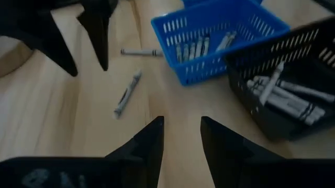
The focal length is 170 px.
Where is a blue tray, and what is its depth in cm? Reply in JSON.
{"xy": [219, 41], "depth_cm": 28.2}
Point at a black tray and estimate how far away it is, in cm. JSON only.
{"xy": [293, 88], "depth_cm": 20.9}
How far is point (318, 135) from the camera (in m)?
0.18
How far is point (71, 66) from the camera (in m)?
0.20
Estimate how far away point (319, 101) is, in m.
0.20
